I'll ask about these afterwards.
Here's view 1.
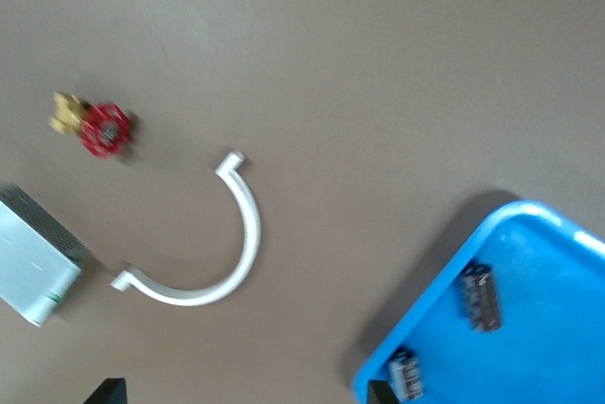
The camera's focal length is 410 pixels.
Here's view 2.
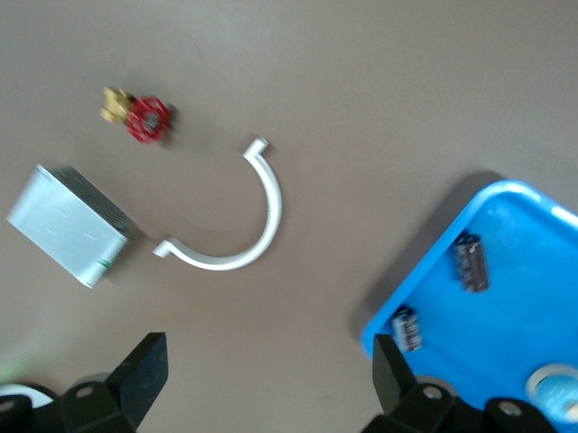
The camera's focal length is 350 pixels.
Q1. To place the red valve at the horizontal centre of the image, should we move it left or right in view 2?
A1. right

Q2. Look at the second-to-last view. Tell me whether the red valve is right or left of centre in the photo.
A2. left

